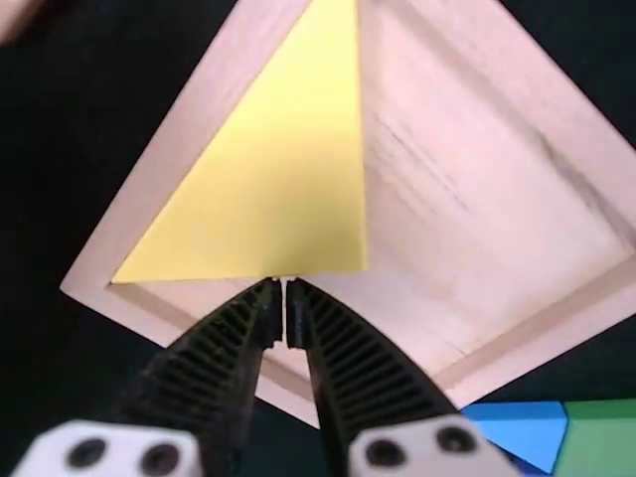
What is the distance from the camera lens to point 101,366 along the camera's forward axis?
0.508 feet

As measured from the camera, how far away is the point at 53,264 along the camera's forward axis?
13.0 cm

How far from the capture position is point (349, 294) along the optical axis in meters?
0.133

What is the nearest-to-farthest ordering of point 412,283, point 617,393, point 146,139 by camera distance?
point 146,139 → point 412,283 → point 617,393

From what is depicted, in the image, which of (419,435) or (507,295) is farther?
(507,295)

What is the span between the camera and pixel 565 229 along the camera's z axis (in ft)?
0.379

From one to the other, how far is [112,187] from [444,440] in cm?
9.4

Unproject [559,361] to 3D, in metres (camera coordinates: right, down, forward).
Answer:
(0.079, 0.041, 0.144)

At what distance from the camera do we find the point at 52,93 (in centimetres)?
10.1

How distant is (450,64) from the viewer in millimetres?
94

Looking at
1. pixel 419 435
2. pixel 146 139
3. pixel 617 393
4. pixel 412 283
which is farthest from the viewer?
pixel 617 393

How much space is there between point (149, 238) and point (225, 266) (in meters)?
0.021

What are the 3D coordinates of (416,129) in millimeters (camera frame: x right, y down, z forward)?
(24, -23, 103)

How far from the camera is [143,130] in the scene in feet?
0.345

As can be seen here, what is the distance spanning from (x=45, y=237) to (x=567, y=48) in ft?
0.441

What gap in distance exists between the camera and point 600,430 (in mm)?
152

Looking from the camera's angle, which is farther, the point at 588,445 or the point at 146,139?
the point at 588,445

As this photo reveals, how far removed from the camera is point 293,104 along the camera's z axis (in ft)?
0.321

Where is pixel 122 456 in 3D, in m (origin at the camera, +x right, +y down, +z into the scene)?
(-0.031, 0.036, 0.073)

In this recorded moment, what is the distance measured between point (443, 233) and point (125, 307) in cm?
9.4

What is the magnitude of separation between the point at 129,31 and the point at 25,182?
50 millimetres

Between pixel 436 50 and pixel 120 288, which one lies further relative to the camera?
pixel 120 288
